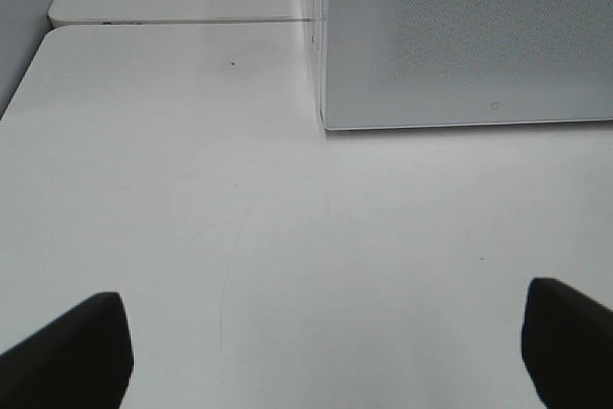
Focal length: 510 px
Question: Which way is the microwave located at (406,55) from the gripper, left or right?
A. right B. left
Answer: A.

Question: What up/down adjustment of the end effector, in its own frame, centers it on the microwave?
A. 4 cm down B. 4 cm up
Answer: B.

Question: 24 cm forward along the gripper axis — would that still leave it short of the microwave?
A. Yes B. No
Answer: A.

